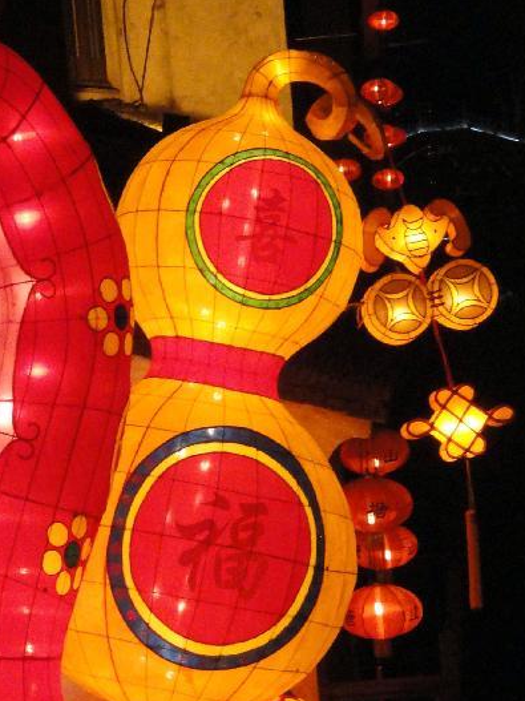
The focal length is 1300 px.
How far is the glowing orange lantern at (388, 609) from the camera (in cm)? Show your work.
Edges: (346, 617), (423, 616)
True size ≈ 33.6 cm
Size in pixels = √((423 - 346)² + (617 - 616)²) = 77 px
Depth = focal length · true size / size in pixels = 1300 · 33.6 / 77 = 567.3 cm
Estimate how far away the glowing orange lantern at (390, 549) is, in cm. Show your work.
Edges: (357, 549), (417, 549)
True size ≈ 26.8 cm
Size in pixels = 417 - 357 = 60 px
Depth = focal length · true size / size in pixels = 1300 · 26.8 / 60 = 580.7 cm
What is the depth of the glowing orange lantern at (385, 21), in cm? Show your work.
Edges: (366, 21), (399, 21)
True size ≈ 15.8 cm
Size in pixels = 399 - 366 = 33 px
Depth = focal length · true size / size in pixels = 1300 · 15.8 / 33 = 622.4 cm
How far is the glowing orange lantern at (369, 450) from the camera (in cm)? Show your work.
Edges: (340, 463), (408, 445)
True size ≈ 31.8 cm
Size in pixels = √((408 - 340)² + (463 - 445)²) = 70 px
Depth = focal length · true size / size in pixels = 1300 · 31.8 / 70 = 590.6 cm
